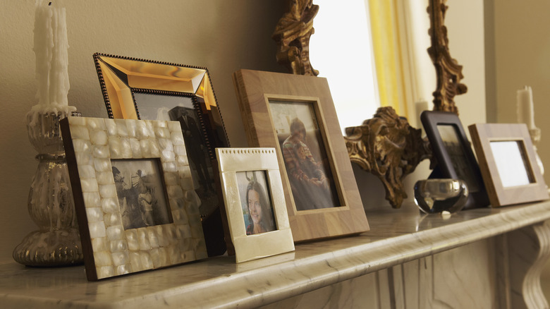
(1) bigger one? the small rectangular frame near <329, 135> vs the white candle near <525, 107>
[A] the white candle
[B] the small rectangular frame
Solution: B
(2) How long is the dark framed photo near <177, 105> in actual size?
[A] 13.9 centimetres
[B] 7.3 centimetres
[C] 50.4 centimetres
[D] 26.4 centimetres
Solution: D
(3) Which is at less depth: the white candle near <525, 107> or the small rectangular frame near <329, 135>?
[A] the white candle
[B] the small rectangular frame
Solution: B
